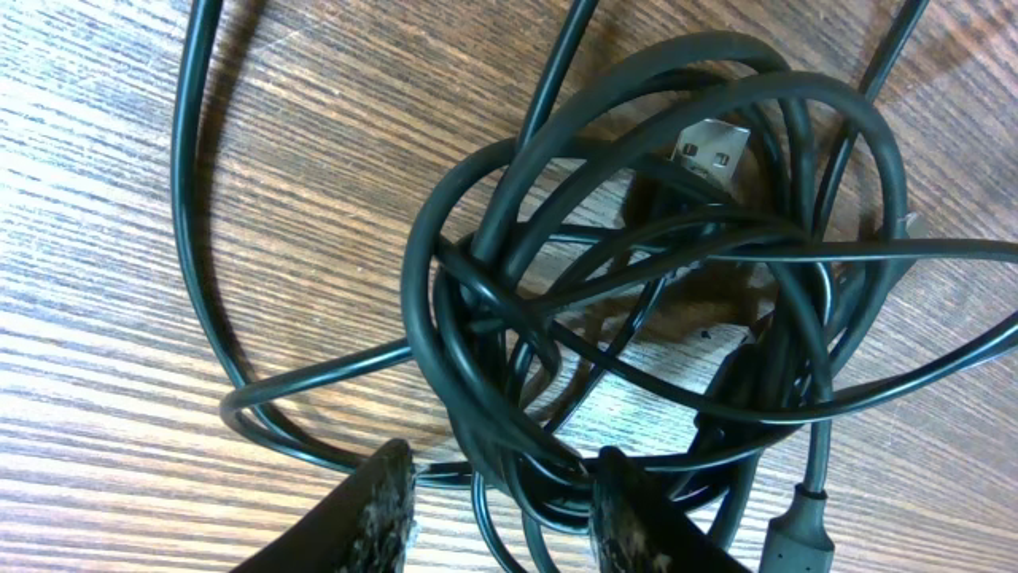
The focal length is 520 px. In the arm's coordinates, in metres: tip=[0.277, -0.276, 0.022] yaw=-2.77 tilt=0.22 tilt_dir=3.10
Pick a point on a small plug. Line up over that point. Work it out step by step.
Small plug: at (797, 546)
Going straight down, the gripper lands at: (502, 458)
Offset right in the image ≈ 0.069 m
Offset up in the image ≈ -0.035 m
Image right, in the arm's axes = (cos(yaw), sin(yaw)) = (cos(-2.77), sin(-2.77)) = (-0.932, -0.363)
Image up, in the arm's axes = (-sin(yaw), cos(yaw)) = (0.363, -0.932)
Move = offset right × image right + offset up × image up = 0.069 × (-0.932, -0.363) + (-0.035) × (0.363, -0.932) = (-0.077, 0.008) m
New position = tip + move = (0.277, -0.276) + (-0.077, 0.008) = (0.200, -0.268) m
Distance to move = √((-0.077)² + 0.008²) = 0.077 m
Lined up before moving (within 0.02 m)? 0.077 ≥ 0.02, so no
